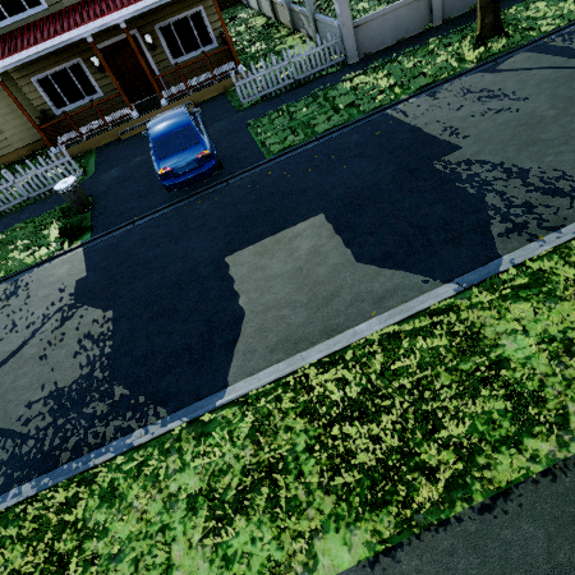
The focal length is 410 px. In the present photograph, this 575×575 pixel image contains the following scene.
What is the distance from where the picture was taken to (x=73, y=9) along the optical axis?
15.2 m

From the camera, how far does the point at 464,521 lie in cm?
408

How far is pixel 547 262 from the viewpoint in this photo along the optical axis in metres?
6.08

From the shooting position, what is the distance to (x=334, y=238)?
27.3ft

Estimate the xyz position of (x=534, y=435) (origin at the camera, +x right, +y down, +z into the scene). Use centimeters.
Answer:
(286, 171, 444)

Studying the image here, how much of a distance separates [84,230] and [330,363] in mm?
9212

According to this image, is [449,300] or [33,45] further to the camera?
[33,45]

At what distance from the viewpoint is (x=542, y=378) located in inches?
192

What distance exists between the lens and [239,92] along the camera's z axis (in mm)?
14529

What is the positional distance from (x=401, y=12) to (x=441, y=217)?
1045 centimetres

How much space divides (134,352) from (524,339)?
21.8 ft

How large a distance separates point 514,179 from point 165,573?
8.58 metres

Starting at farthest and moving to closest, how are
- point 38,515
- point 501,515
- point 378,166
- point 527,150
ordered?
point 378,166 > point 527,150 > point 38,515 > point 501,515

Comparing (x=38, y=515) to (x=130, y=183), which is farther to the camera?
(x=130, y=183)

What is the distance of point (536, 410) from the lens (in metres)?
4.60

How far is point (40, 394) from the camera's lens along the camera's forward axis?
7934 millimetres

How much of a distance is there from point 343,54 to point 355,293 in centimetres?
1125

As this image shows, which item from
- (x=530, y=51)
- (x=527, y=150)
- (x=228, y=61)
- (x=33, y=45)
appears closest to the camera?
(x=527, y=150)

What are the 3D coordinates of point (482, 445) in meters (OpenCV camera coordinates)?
(2.29, 1.85, 4.55)

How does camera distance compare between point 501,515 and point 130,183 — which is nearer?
point 501,515

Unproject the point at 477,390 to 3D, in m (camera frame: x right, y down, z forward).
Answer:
(2.46, 1.33, 5.06)

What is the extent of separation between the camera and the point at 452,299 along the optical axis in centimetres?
626

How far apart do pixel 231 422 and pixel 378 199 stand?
18.0 feet
